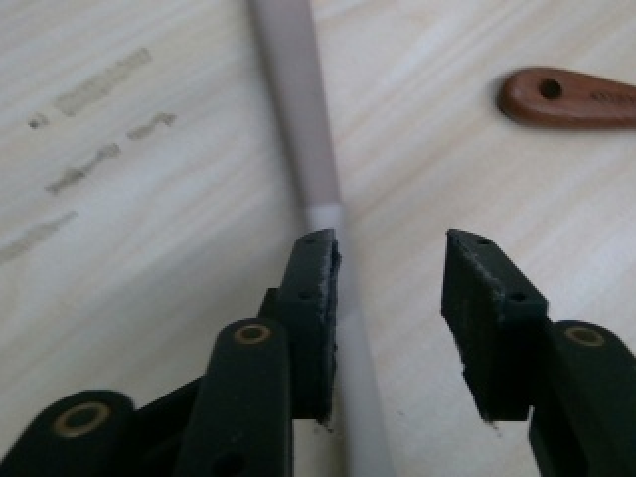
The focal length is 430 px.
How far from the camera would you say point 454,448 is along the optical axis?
156mm

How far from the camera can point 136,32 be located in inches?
6.65

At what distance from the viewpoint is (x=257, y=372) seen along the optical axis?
6.4 centimetres

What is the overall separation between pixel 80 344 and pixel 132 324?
1.8 centimetres

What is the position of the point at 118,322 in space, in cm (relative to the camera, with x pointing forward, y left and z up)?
(15.7, 6.9, -3.0)

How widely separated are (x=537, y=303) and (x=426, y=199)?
0.099 m

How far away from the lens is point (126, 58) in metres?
0.168

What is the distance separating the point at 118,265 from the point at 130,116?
0.181ft

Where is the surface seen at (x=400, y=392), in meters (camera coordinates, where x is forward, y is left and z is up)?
(0.158, -0.031, -0.057)

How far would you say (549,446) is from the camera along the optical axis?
0.065 metres

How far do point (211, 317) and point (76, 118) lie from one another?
0.088 m

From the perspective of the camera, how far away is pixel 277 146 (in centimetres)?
16.7

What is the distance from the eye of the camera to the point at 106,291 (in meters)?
0.158

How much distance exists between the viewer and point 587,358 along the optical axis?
62 mm
